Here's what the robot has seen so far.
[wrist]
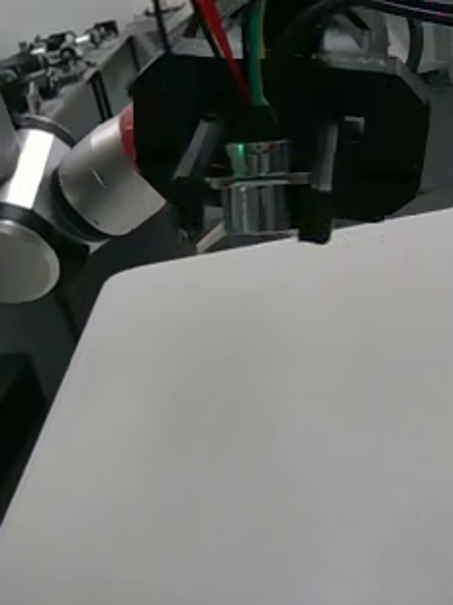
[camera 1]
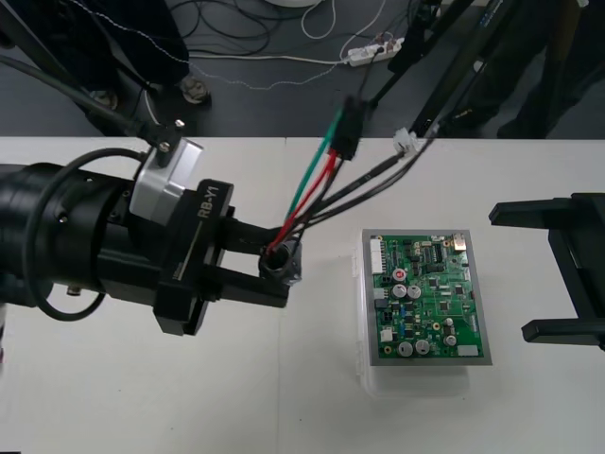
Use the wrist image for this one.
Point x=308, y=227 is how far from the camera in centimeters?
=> 26.3 cm
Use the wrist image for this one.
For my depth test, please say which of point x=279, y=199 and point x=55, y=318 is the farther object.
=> point x=55, y=318
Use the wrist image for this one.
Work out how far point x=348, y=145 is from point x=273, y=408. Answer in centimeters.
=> 57.6 cm
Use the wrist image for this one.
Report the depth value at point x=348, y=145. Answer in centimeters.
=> 29.8 cm
